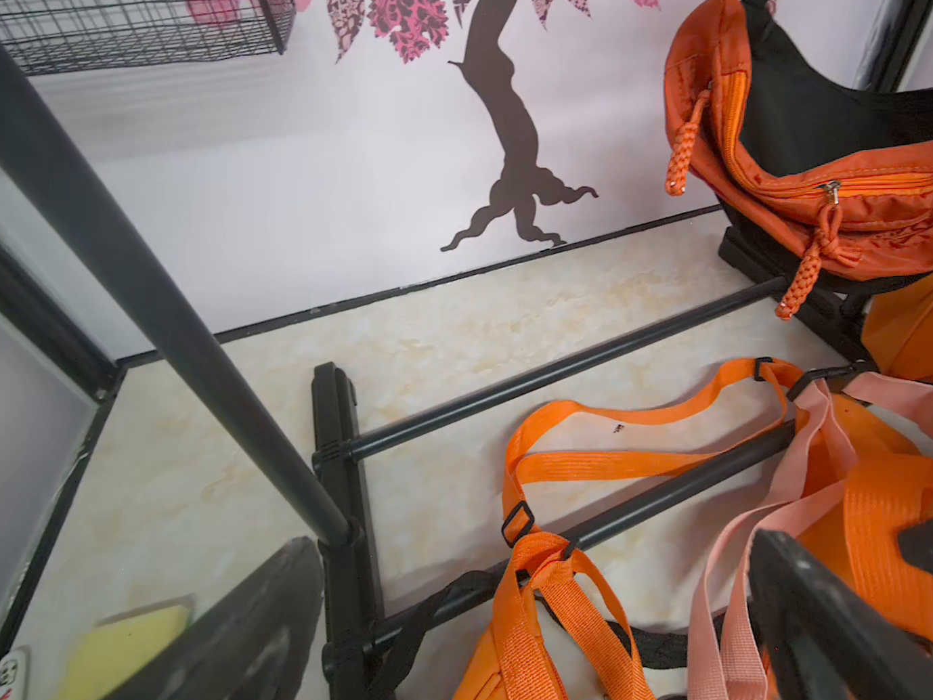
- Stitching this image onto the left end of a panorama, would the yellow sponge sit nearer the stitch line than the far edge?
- no
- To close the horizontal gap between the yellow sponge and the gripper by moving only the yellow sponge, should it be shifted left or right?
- right
